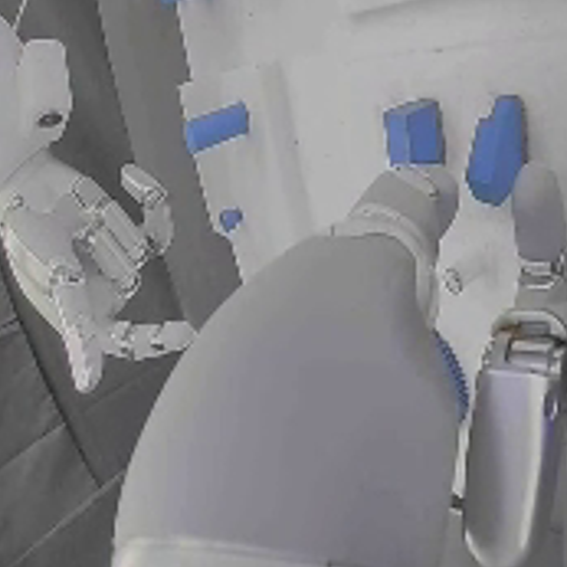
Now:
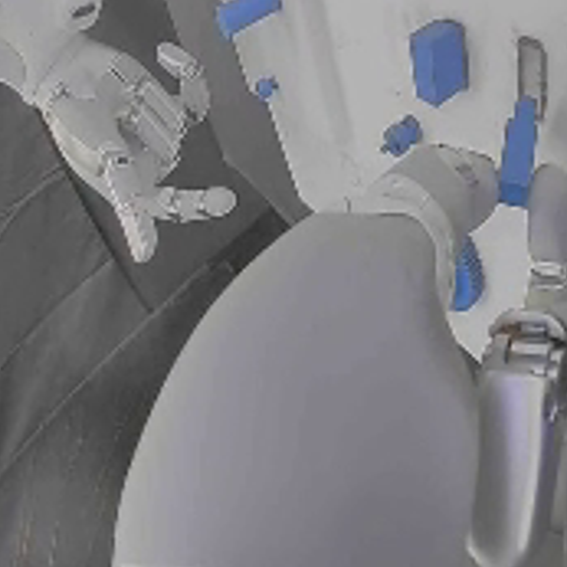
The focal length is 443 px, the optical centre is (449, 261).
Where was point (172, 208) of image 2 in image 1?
[125, 342]
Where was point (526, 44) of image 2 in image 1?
[503, 101]
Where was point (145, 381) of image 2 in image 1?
[94, 558]
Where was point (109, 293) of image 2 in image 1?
[57, 461]
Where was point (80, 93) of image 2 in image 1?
[38, 208]
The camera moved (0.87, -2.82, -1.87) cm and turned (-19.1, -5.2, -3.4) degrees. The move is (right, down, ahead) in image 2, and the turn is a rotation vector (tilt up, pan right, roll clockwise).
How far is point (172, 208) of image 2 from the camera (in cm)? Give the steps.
In image 1: (125, 342)
Lens distortion: too large to triangulate
Estimated depth ≈ 30.8 cm
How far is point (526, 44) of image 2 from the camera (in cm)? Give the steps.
In image 1: (503, 101)
Lens distortion: too large to triangulate
Estimated depth ≈ 13.8 cm
